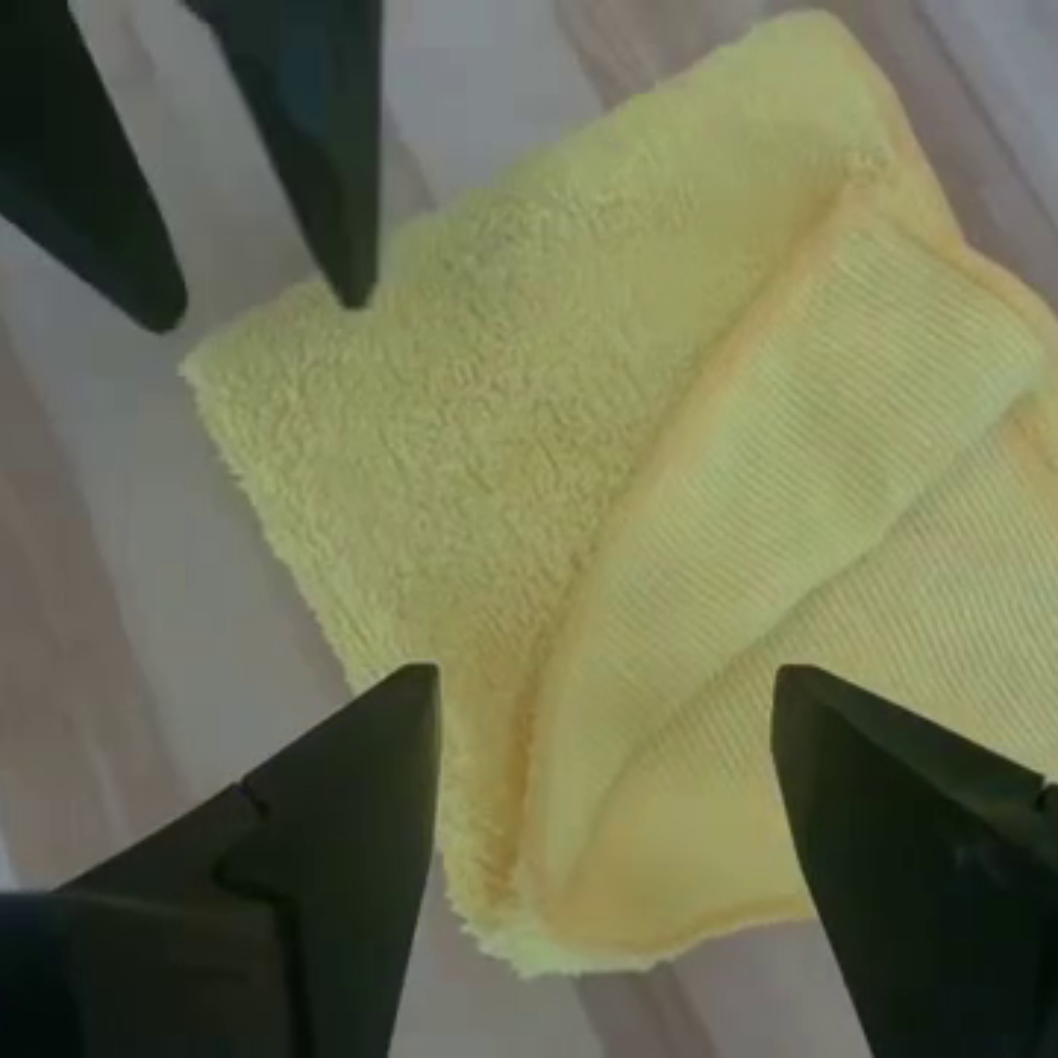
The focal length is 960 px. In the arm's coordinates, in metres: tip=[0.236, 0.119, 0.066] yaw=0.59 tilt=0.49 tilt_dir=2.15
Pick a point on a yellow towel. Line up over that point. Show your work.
Yellow towel: at (700, 439)
Spot straight below the gripper: (576, 685)
Gap right in the image: about 0.024 m
Gap up in the image: about 0.047 m
Image right, in the arm's axes = (cos(yaw), sin(yaw)) = (cos(0.59), sin(0.59)) = (0.831, 0.556)
Image up, in the arm's axes = (-sin(yaw), cos(yaw)) = (-0.556, 0.831)
Move = gap right * image right + gap up * image up = 0.024 * (0.831, 0.556) + 0.047 * (-0.556, 0.831) = (-0.006, 0.052) m
New position = tip + move = (0.236, 0.119) + (-0.006, 0.052) = (0.230, 0.171) m
Distance to move = sqrt((-0.006)^2 + 0.052^2) = 0.052 m
Lined up to begin with (within 0.02 m)? 0.052 >= 0.02, so no
